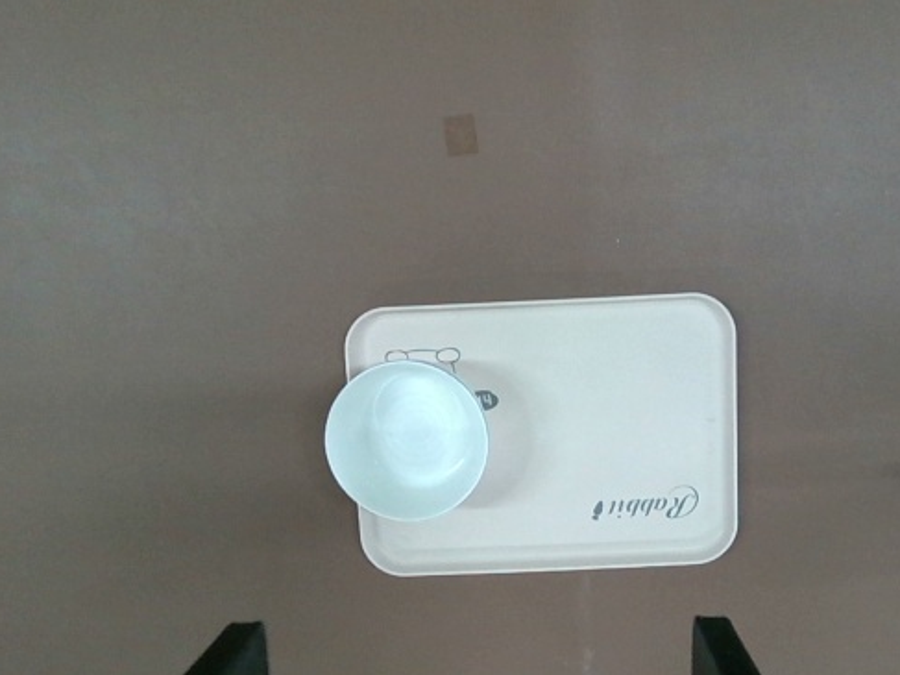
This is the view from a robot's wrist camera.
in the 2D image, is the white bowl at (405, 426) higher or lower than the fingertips The white bowl at (405, 426) is higher in the 2D image.
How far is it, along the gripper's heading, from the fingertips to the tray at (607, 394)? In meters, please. 0.410 meters forward.
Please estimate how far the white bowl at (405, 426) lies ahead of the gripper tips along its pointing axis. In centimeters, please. Roughly 39.7 centimeters.
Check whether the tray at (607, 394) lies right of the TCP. yes
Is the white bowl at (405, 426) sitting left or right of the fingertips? Left for the white bowl at (405, 426).
